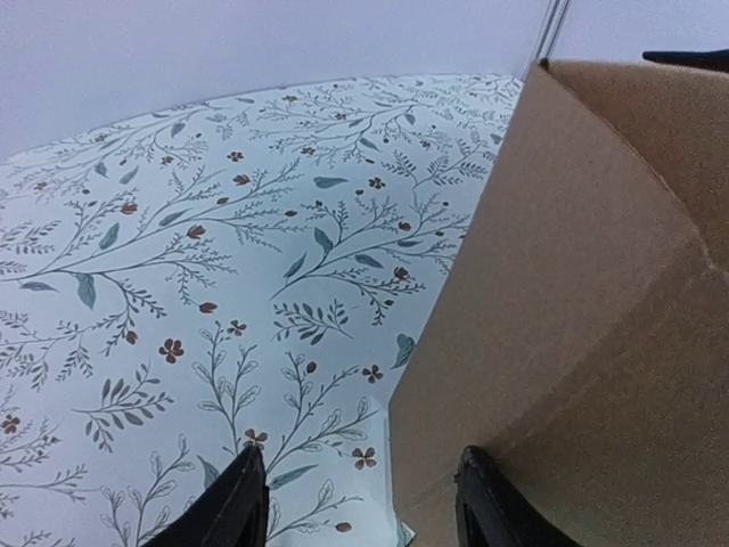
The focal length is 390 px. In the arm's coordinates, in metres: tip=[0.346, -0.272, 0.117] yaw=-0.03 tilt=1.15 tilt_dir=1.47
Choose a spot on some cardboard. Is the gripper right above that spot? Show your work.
Cardboard: at (571, 356)
Where the gripper would land: (326, 508)
Offset right in the picture ≈ 0.033 m
Offset up in the picture ≈ 0.009 m
Picture right, in the arm's axes = (cos(yaw), sin(yaw)) = (cos(-0.03), sin(-0.03)) = (1.000, -0.030)
Picture up, in the arm's axes = (-sin(yaw), cos(yaw)) = (0.030, 1.000)
Move = offset right * picture right + offset up * picture up = 0.033 * (1.000, -0.030) + 0.009 * (0.030, 1.000) = (0.033, 0.008) m
New position = tip + move = (0.346, -0.272) + (0.033, 0.008) = (0.379, -0.264) m
Distance to move = sqrt(0.033^2 + 0.008^2) = 0.034 m
Lined up (within 0.02 m)? 0.034 >= 0.02, so no
